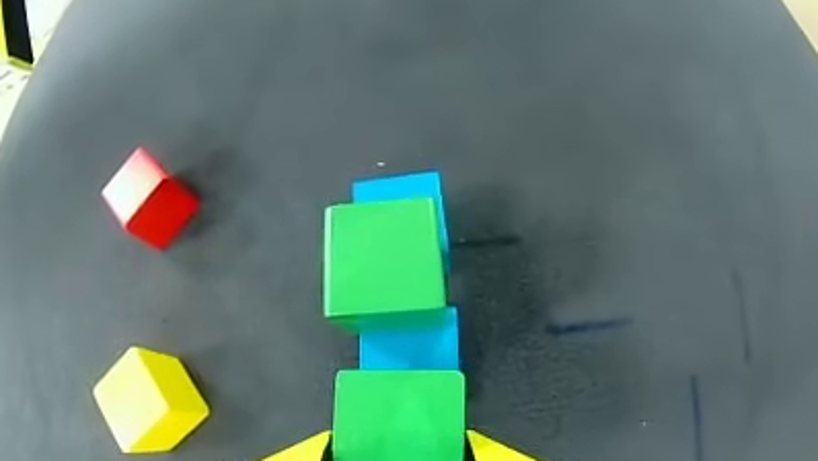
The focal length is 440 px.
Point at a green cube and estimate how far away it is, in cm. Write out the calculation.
Location: (399, 424)
Edge pixels: (331, 432), (465, 435)
Size in the image = sqrt((465 - 331)**2 + (435 - 432)**2) = 134 px
Real size ~ 2.8 cm
Distance = focal length * real size / size in the image = 440 * 2.8 / 134 = 9.2 cm
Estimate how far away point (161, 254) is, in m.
0.180
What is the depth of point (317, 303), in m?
0.166
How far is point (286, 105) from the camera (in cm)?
19.6
